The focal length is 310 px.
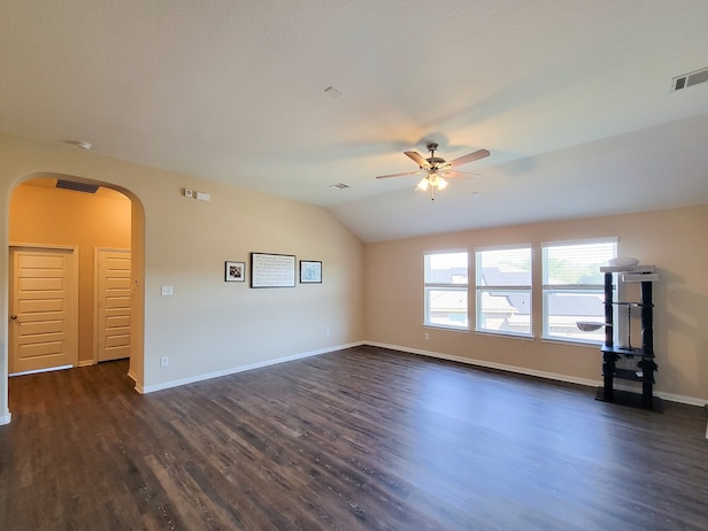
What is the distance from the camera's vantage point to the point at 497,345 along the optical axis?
5.35m

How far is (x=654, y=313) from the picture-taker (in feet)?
13.2

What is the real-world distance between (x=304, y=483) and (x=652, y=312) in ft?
14.9

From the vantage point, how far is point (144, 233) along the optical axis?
409 cm

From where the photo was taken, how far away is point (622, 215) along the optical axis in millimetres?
4304

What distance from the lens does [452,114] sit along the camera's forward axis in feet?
9.04

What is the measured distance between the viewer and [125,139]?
3311 millimetres

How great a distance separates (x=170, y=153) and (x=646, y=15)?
430cm

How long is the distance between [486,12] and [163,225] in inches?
169

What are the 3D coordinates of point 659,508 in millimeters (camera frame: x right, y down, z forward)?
(1985, 1578, 2034)

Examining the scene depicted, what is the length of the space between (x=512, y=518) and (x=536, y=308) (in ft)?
12.1

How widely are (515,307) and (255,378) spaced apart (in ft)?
14.2

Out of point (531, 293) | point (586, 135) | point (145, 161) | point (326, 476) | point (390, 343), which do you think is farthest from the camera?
point (390, 343)

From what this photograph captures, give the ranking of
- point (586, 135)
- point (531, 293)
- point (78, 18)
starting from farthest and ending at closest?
point (531, 293) > point (586, 135) > point (78, 18)

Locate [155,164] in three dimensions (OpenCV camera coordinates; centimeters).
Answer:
(-261, -133, 410)

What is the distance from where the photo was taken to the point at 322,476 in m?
2.39

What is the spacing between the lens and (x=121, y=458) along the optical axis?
2614 millimetres

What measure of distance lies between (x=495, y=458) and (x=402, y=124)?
305 cm

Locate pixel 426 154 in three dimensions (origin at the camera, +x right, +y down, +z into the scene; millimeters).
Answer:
(851, -1293, 3602)

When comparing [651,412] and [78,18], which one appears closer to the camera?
[78,18]

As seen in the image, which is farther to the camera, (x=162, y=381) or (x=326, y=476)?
(x=162, y=381)

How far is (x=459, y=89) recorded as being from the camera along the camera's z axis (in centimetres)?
239
